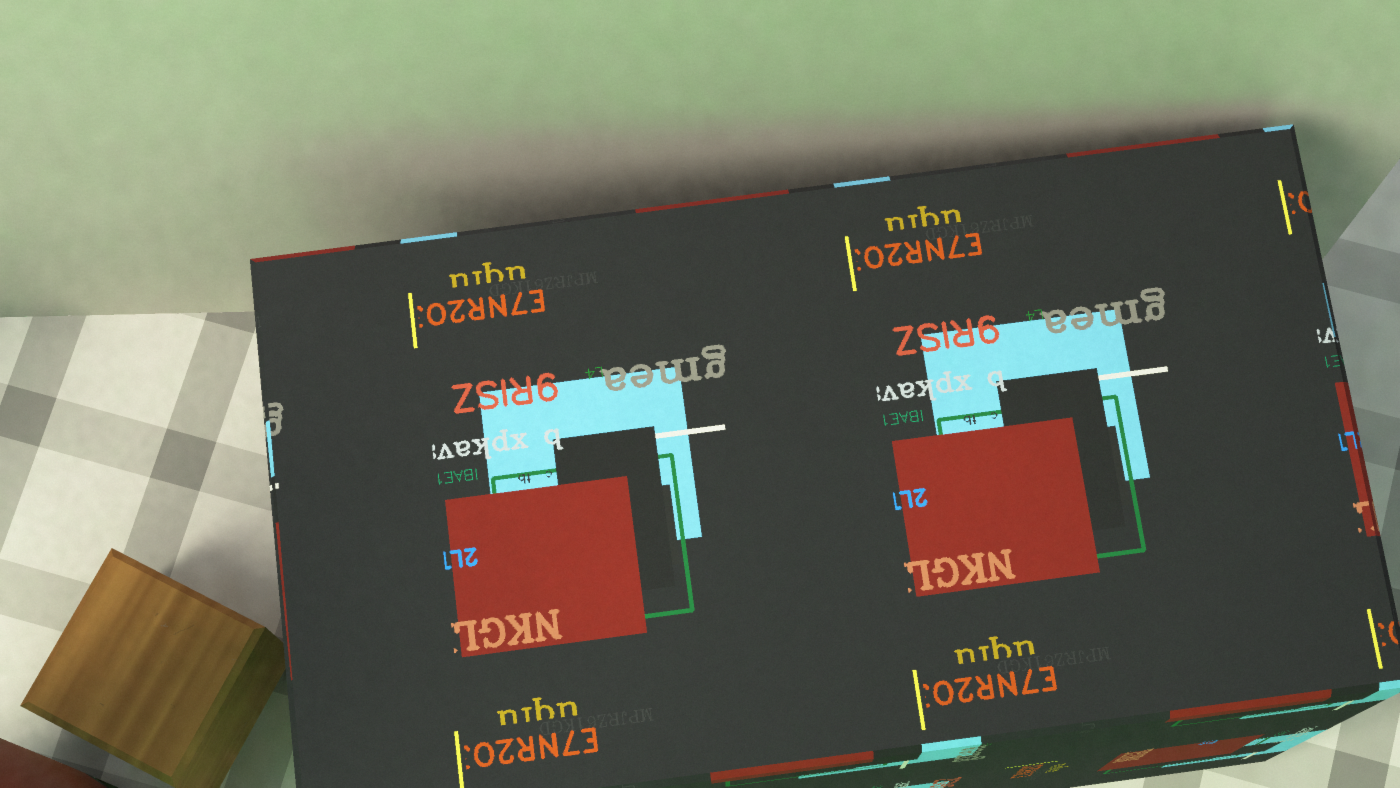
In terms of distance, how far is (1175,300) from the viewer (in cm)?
28.2

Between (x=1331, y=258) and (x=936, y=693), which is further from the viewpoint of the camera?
(x=1331, y=258)

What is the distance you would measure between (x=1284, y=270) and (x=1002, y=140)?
40 millimetres

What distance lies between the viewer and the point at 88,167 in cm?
30.4

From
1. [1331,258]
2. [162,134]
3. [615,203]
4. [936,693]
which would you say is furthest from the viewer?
[1331,258]

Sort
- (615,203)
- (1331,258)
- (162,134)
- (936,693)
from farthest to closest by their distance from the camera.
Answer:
(1331,258)
(615,203)
(162,134)
(936,693)

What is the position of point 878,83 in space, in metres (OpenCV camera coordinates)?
(0.021, -0.037, 0.283)

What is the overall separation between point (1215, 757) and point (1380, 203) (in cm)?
9.5

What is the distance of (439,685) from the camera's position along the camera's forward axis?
271 millimetres

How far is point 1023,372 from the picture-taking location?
0.280m

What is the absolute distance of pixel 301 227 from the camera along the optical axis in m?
0.328

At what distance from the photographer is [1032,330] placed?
281mm

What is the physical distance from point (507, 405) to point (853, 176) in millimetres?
62

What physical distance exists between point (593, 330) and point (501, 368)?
1.2cm

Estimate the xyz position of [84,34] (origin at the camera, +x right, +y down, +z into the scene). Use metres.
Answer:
(-0.068, -0.040, 0.264)

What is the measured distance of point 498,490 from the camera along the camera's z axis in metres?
0.277

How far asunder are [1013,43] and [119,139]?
110mm

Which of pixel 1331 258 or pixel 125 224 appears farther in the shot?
pixel 1331 258

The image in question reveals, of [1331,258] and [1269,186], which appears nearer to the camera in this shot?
[1269,186]

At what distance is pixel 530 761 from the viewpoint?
26.9cm

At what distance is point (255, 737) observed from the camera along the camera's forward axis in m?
0.348

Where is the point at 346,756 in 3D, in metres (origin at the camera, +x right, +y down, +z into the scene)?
(-0.040, 0.041, 0.269)

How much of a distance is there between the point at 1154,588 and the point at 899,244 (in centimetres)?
5.0
